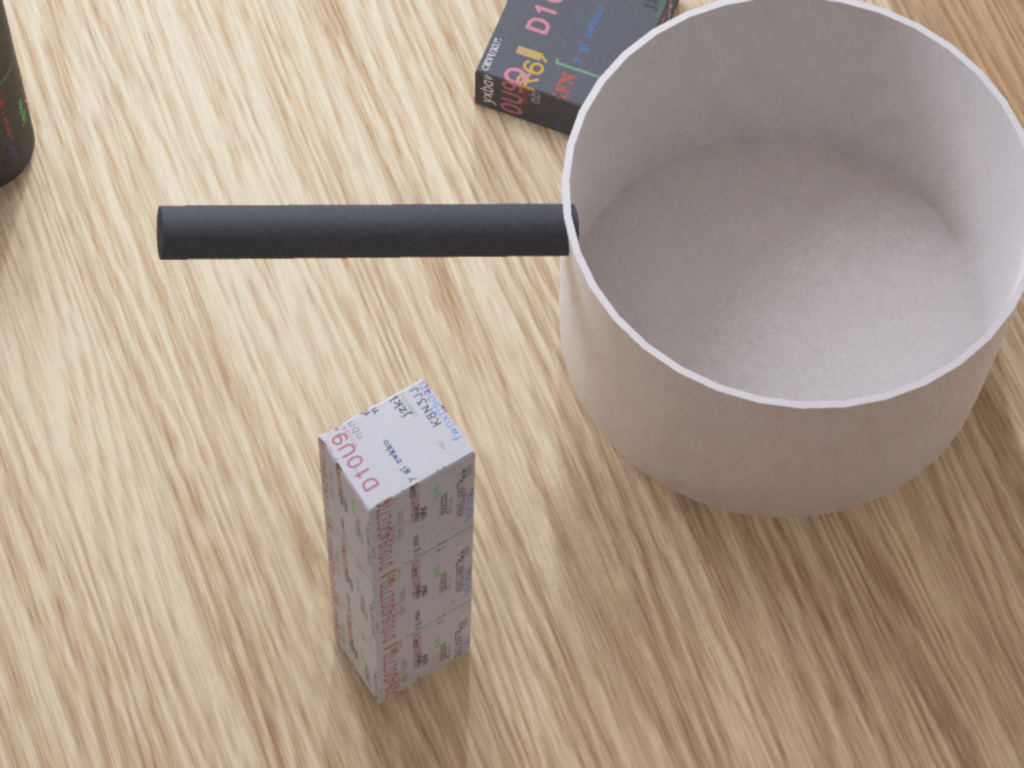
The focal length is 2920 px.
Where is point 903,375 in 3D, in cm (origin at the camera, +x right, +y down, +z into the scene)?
(17.4, -0.4, 130.0)

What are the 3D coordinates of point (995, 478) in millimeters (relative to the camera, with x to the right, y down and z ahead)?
(213, 42, 1283)

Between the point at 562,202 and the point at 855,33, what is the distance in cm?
16.0

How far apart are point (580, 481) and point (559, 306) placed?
8.2 centimetres

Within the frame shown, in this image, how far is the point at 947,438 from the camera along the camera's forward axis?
1272 mm

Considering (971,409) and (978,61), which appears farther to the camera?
(978,61)

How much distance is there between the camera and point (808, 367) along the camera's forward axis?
130.1 cm

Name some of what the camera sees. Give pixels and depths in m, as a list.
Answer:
- box (399, 538): 1.090 m

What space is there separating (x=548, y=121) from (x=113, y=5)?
0.709 ft

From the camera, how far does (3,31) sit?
4.102 ft

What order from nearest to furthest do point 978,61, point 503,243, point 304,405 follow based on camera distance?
point 503,243 → point 304,405 → point 978,61

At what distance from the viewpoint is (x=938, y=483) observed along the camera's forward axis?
50.46 inches

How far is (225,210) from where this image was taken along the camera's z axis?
1.174 m

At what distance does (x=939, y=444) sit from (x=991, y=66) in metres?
1.183

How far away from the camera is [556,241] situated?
120.5cm

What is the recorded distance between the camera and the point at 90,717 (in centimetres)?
122.5

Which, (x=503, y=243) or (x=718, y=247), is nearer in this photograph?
(x=503, y=243)

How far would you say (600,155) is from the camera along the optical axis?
4.220ft
